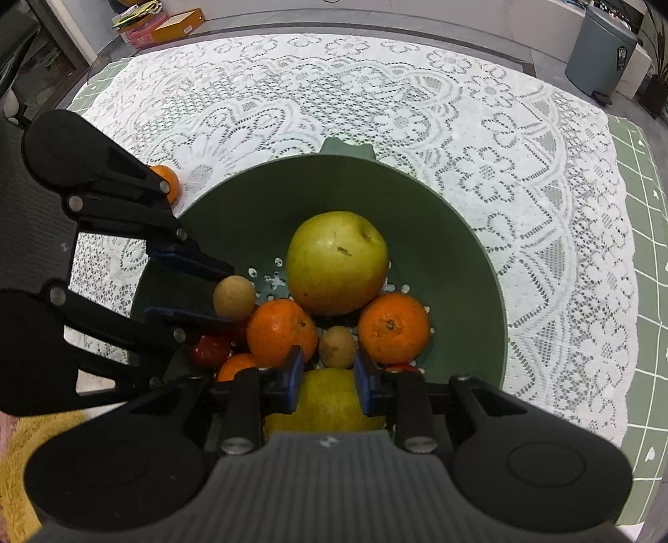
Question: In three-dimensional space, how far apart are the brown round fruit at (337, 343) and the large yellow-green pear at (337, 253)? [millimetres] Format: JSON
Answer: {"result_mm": 54}

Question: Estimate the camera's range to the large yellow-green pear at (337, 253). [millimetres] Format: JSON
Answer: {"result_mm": 170}

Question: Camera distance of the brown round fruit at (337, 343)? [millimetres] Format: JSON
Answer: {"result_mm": 185}

